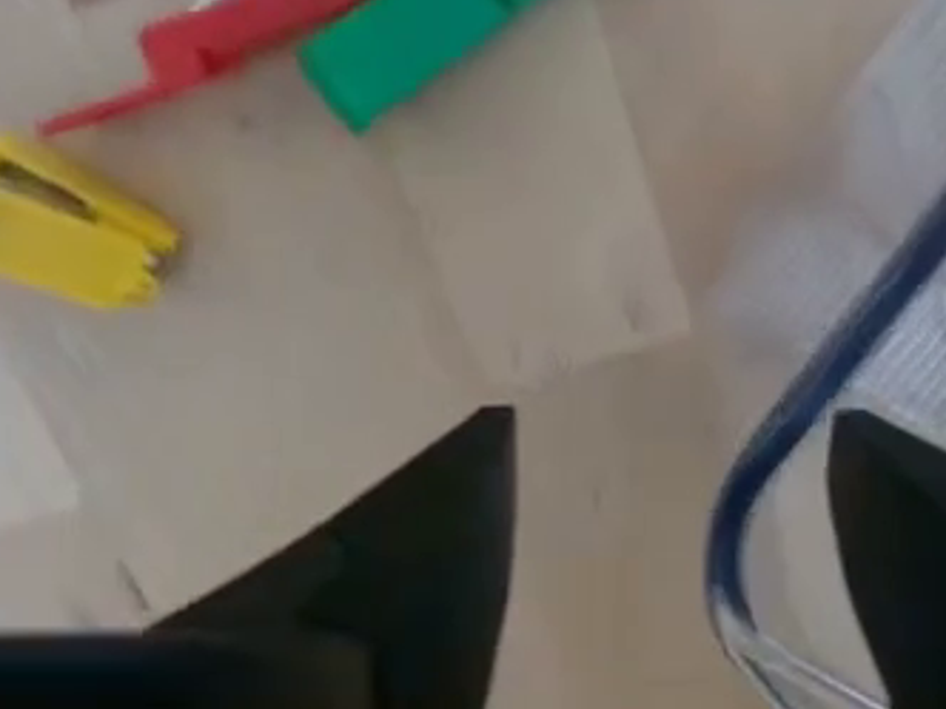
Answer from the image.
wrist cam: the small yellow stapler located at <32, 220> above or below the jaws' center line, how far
Up by 10 mm.
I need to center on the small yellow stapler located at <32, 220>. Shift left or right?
Left.
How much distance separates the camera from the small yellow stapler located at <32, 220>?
168 mm.
